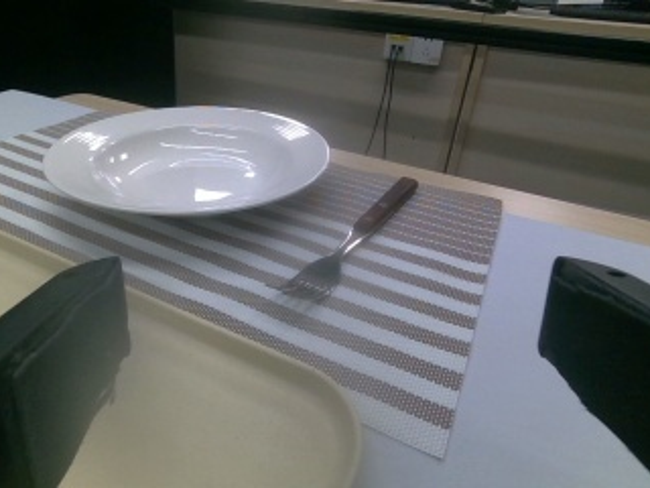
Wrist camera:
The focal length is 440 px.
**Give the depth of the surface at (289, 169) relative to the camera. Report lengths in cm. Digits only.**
33.9

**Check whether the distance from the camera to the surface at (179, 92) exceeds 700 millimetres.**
yep

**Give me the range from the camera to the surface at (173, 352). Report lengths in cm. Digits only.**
20.2

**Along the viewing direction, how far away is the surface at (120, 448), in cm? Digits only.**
16.1

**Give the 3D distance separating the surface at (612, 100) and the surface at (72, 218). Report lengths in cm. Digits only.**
138.9

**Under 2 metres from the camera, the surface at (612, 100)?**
yep

